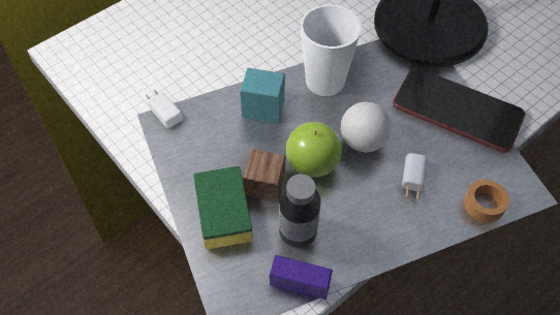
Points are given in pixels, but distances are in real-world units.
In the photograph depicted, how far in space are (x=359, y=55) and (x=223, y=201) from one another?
0.313 m

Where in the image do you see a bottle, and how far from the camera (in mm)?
[299,212], 668 mm

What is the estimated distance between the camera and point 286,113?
83.7 cm

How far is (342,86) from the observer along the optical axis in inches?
33.52

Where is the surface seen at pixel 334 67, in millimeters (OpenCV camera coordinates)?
(68, -114, 794)

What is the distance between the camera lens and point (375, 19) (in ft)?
2.998

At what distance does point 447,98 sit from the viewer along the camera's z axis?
842 mm

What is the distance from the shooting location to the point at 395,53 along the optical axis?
0.887 meters

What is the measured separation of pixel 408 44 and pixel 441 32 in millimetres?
55

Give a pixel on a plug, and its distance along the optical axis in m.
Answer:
(164, 109), 0.813 m

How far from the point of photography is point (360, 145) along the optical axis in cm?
76.8

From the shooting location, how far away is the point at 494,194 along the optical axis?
765mm

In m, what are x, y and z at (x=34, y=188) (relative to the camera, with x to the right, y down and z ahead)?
(-0.668, 0.084, 1.704)

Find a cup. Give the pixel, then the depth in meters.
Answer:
(323, 59), 0.779 meters

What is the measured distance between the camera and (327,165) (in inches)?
29.31

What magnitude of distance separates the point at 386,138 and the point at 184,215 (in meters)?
0.262
